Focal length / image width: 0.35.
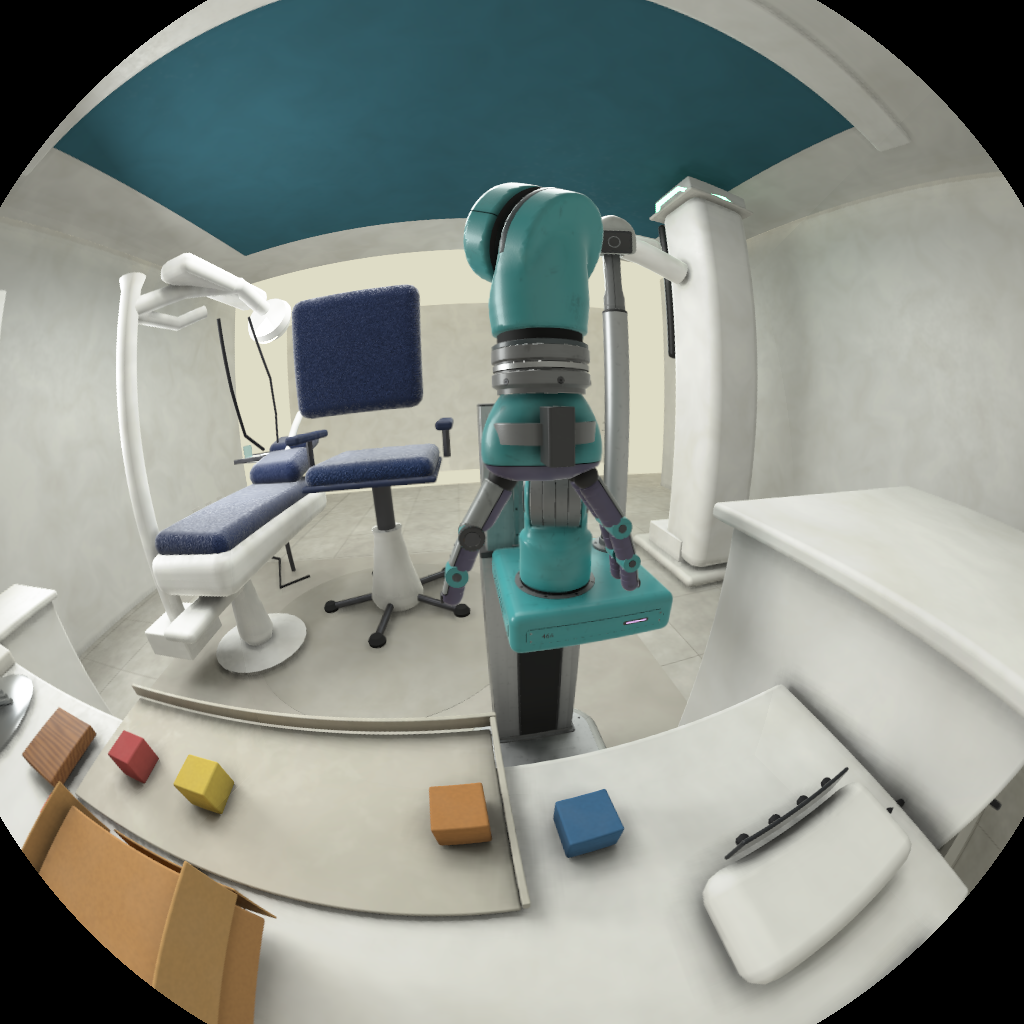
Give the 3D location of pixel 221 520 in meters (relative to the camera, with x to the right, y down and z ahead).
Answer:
(-1.416, 0.041, 1.352)

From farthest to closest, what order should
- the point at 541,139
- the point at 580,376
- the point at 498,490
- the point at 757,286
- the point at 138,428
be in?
the point at 757,286, the point at 541,139, the point at 138,428, the point at 498,490, the point at 580,376

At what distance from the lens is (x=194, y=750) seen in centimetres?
30.7

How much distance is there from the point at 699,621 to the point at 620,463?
5.655ft

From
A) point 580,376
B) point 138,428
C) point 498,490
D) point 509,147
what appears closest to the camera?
point 580,376

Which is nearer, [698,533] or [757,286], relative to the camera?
[698,533]

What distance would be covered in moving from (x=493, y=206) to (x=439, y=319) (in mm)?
6893

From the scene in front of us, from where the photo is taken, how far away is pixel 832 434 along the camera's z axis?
7.079 feet

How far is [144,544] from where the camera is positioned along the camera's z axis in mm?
1104

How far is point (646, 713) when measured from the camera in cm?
132.0

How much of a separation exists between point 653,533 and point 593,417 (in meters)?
2.97

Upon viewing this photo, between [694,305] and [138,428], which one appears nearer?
[138,428]

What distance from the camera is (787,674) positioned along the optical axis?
471 mm

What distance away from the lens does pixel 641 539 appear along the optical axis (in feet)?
10.01

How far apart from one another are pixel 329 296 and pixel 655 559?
114.45 inches

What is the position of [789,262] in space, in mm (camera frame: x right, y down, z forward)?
(2627, -2362, 2081)

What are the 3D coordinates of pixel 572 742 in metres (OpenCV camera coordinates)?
(0.195, 0.744, 0.984)

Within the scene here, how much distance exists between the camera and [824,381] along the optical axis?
213.4 cm

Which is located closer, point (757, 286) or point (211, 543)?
point (211, 543)

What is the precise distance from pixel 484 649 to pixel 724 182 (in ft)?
12.33

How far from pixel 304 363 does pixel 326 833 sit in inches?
69.96

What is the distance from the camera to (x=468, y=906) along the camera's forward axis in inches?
7.74

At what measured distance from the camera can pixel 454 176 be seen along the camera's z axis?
1.89 metres
